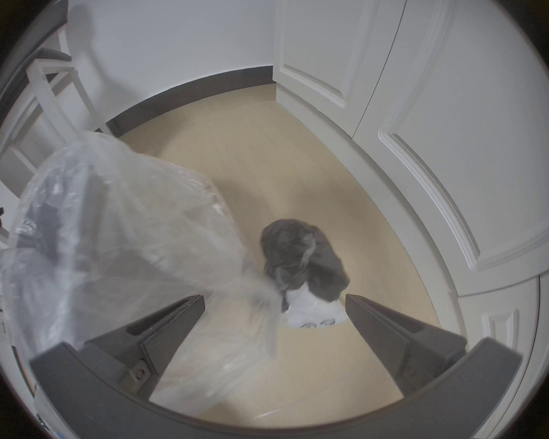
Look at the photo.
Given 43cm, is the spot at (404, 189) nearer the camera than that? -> Yes
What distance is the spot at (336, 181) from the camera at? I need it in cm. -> Around 35.4cm
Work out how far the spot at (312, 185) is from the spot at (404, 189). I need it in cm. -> Around 19.2cm
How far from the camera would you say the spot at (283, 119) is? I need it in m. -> Around 0.461m
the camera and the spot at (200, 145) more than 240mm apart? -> Yes
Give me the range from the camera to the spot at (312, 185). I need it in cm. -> Around 34.5cm
